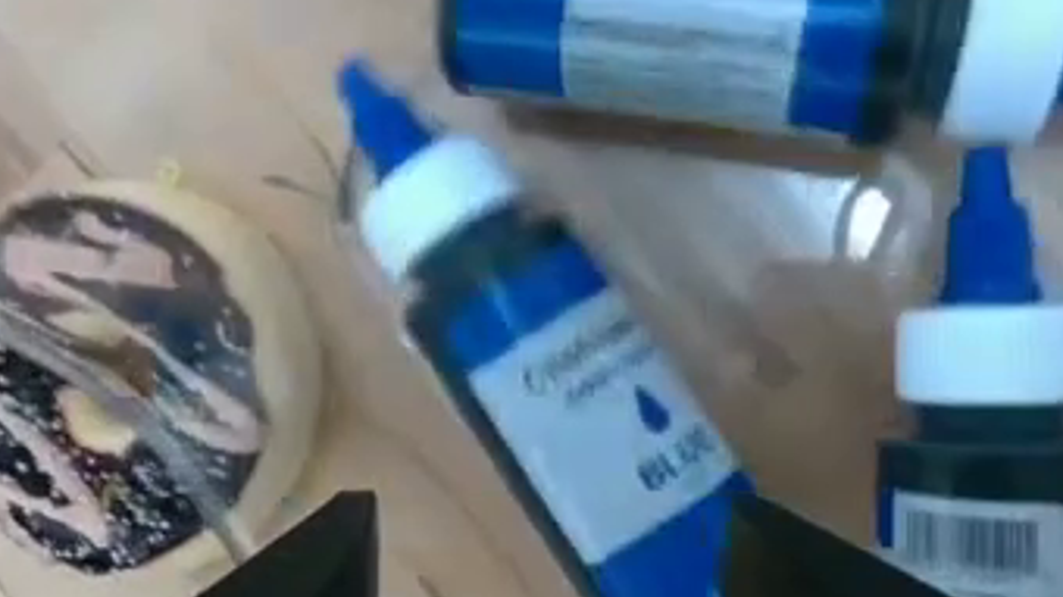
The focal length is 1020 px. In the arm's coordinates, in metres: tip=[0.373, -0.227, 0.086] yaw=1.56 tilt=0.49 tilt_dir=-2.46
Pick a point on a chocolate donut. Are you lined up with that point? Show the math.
Chocolate donut: pixel (129, 376)
Spot straight below the gripper: (632, 487)
Error right in the picture ≈ -0.100 m
Error up in the picture ≈ 0.017 m
Picture right, in the arm's axes = (cos(yaw), sin(yaw)) = (cos(1.56), sin(1.56)) = (0.011, 1.000)
Picture up, in the arm's axes = (-sin(yaw), cos(yaw)) = (-1.000, 0.011)
Move = error right × picture right + error up × picture up = -0.100 × (0.011, 1.000) + 0.017 × (-1.000, 0.011) = (-0.018, -0.100) m
New position = tip + move = (0.373, -0.227) + (-0.018, -0.100) = (0.355, -0.327) m
Distance to move = √((-0.018)² + (-0.100)²) = 0.102 m
Lined up (within 0.02 m)? 0.102 ≥ 0.02, so no
